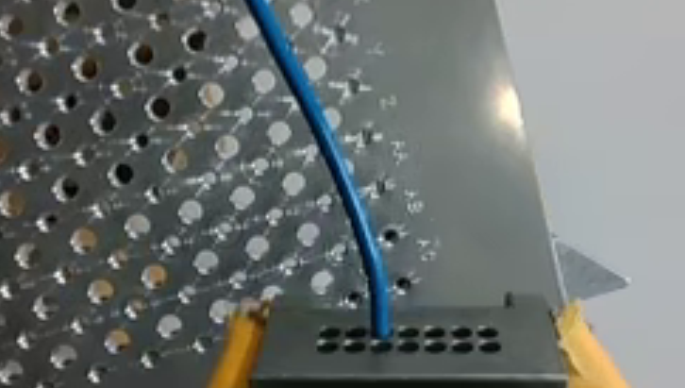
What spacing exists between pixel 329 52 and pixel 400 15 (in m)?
0.030

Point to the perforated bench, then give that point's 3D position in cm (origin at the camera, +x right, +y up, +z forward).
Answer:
(1, 143), at (-12.2, 1.8, 31.5)

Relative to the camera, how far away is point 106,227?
320mm

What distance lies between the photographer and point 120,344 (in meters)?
0.326

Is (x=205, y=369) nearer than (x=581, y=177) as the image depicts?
Yes

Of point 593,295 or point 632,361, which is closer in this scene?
point 593,295

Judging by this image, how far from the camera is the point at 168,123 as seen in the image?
0.317 meters

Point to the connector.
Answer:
[411, 358]

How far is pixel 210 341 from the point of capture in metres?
0.329

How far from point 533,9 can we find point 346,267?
5.11 inches

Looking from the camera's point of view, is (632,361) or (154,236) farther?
(632,361)

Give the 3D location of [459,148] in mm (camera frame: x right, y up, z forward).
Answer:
(45, 18, 327)

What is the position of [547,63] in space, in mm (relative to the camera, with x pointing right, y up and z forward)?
(85, 54, 352)

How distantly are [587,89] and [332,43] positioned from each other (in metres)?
0.113

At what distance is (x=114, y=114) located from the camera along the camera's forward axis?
1.037 ft

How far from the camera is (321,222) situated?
1.069ft

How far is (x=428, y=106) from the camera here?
32.5 centimetres

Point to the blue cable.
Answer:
(304, 100)

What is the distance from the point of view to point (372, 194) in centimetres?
32.7

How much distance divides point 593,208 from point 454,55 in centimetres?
10.0
